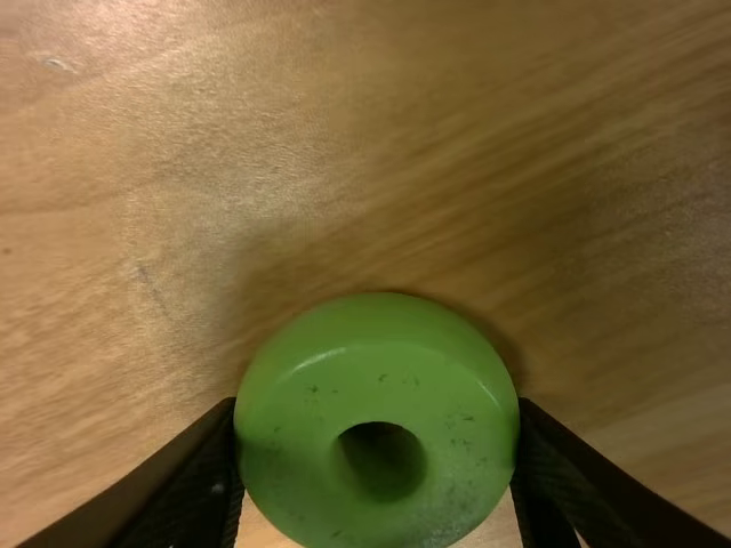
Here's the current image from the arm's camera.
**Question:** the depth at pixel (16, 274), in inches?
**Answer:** 3 inches

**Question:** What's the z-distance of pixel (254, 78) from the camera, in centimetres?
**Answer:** 8 centimetres

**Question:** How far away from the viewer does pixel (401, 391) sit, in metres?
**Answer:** 0.08 metres

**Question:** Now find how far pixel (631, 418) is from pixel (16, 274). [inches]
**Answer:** 5 inches

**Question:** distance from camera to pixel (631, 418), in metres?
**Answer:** 0.10 metres

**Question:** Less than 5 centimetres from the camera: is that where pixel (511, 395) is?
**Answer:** no

